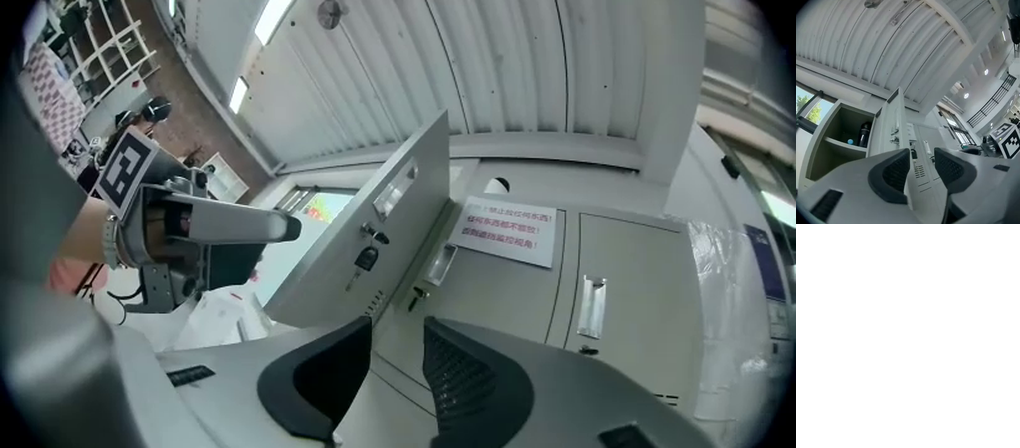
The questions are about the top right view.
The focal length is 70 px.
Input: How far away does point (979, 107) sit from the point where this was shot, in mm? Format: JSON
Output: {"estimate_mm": 4061}
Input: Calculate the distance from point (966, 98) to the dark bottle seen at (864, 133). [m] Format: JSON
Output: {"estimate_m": 7.265}
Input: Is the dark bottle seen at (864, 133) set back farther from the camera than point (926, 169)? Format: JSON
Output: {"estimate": true}
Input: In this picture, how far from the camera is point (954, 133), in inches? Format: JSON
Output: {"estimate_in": 102.8}
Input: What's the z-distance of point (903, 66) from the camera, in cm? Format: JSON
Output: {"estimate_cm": 118.3}
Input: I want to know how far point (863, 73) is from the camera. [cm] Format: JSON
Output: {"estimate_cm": 116.3}
